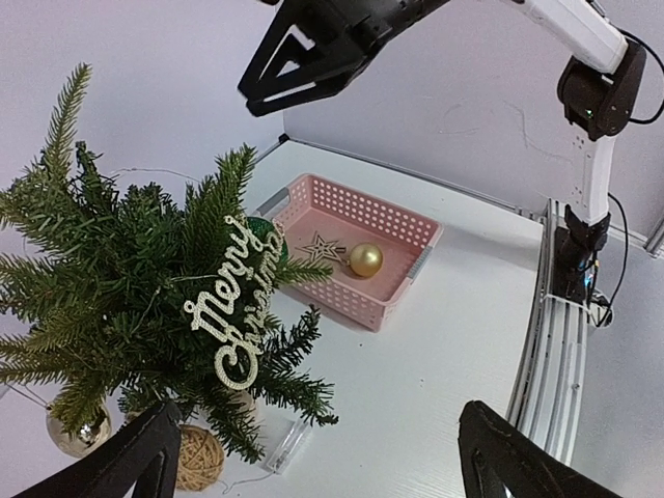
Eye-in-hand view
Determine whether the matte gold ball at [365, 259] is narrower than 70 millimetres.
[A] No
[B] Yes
[B]
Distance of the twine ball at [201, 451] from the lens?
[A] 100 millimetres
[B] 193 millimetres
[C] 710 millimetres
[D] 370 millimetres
[B]
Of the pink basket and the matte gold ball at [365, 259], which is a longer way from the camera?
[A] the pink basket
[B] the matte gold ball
[A]
